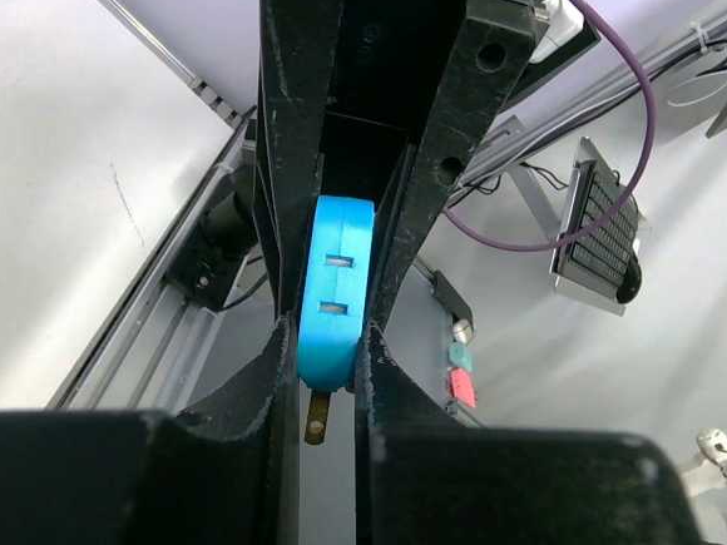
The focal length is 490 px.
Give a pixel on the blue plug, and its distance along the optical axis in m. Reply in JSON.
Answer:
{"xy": [336, 287], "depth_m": 0.132}

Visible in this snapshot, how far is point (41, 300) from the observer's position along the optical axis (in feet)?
1.29

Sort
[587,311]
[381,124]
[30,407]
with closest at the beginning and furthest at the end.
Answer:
[381,124], [30,407], [587,311]

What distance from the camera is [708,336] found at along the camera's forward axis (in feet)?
3.71

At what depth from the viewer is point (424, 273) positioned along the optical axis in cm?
98.7

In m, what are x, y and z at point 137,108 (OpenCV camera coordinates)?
(-0.268, -0.195, 0.572)

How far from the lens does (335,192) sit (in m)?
0.19

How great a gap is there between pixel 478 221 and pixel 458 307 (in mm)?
180

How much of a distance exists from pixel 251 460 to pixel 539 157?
810 mm

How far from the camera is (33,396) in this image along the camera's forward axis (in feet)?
1.17

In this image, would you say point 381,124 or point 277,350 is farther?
point 381,124

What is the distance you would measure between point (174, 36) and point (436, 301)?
0.64 metres

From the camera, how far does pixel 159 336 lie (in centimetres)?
46.2

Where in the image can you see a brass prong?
(317, 417)

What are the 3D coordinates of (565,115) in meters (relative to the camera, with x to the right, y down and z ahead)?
(0.289, -0.224, 0.701)

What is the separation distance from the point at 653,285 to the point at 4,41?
1157 millimetres

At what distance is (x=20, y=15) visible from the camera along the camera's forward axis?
19.72 inches

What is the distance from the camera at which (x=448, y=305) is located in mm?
978

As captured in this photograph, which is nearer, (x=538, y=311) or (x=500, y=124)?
(x=500, y=124)
